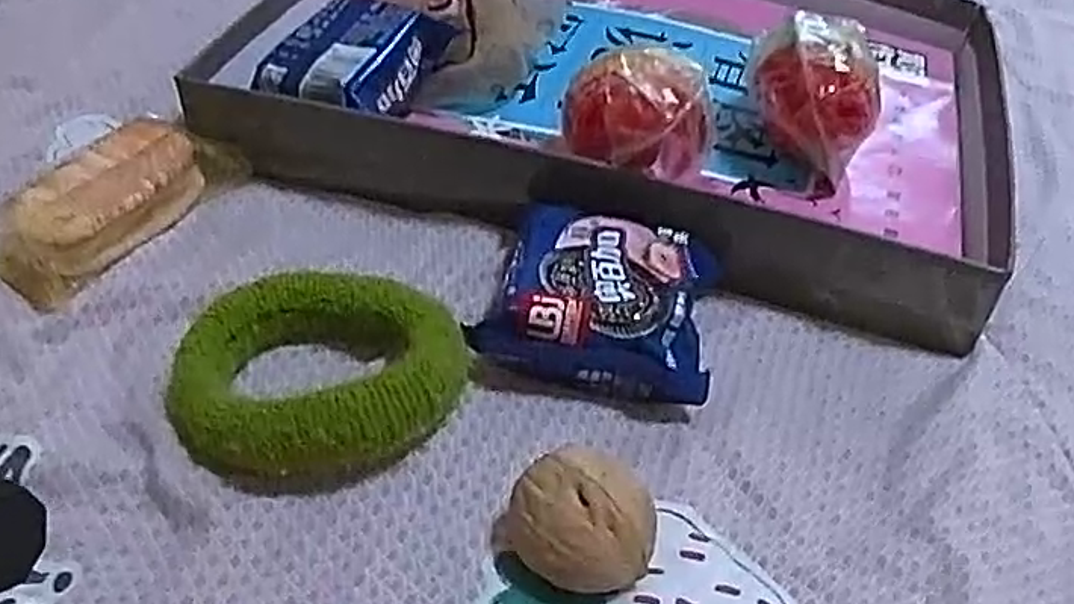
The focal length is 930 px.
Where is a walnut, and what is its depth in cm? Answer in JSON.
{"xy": [581, 518], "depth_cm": 20.0}
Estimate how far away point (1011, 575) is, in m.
0.226
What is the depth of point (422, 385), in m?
0.227
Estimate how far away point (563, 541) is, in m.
0.200
